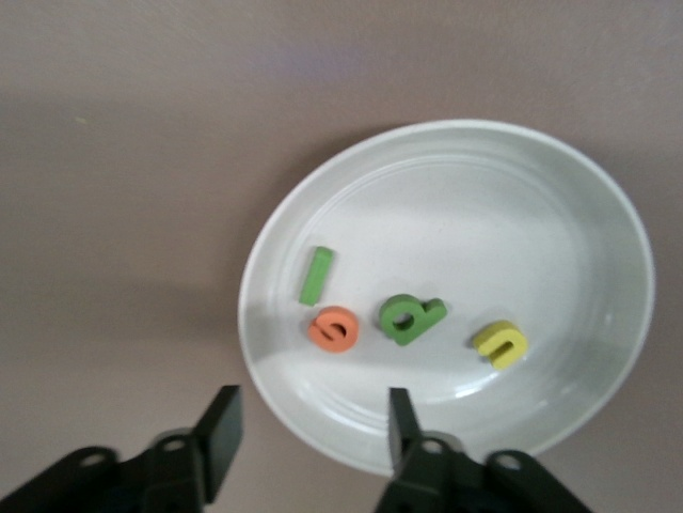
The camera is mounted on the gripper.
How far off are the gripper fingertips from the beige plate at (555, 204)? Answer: Roughly 0.142 m.
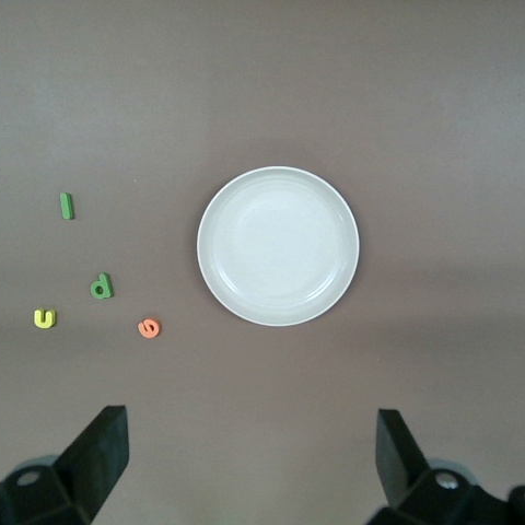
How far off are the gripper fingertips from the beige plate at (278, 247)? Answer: Roughly 0.384 m.
